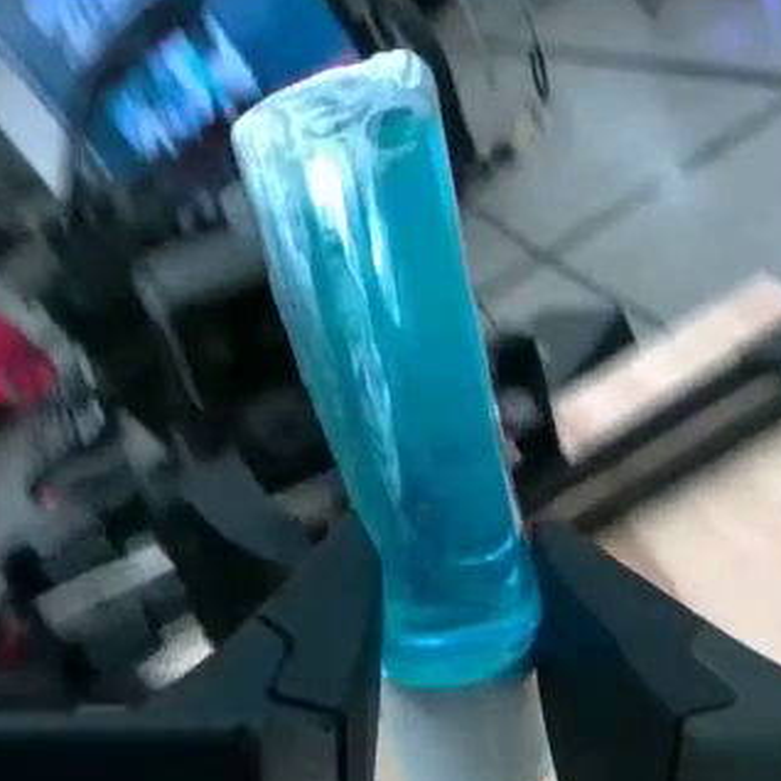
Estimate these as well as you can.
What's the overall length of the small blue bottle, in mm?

69

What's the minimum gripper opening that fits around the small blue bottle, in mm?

20

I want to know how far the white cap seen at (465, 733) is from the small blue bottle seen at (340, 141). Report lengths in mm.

70

